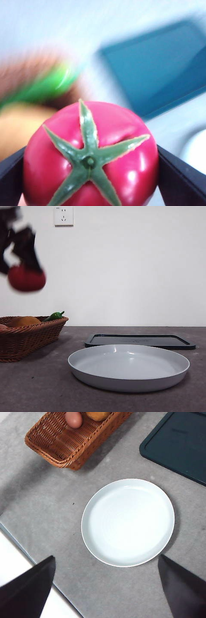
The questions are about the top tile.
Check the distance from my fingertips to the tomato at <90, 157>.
0.026 m
